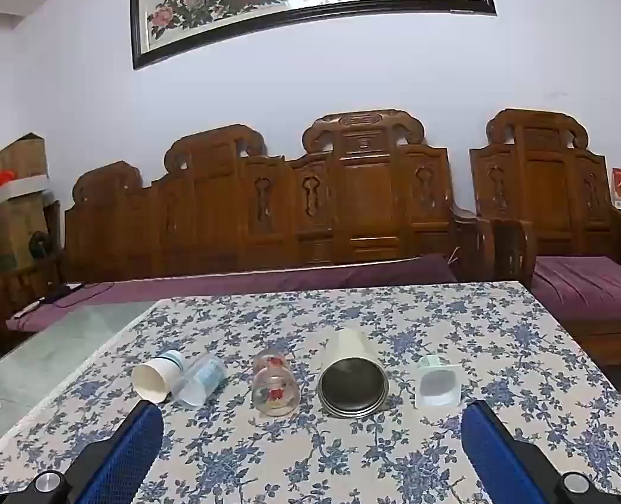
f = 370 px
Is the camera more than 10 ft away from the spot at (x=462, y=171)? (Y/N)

N

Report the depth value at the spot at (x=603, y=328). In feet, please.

2.6 ft

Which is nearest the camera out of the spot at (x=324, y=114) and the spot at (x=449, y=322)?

the spot at (x=449, y=322)

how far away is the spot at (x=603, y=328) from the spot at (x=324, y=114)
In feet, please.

4.5 ft

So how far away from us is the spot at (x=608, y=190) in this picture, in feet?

4.1 ft

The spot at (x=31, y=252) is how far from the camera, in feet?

5.4 ft

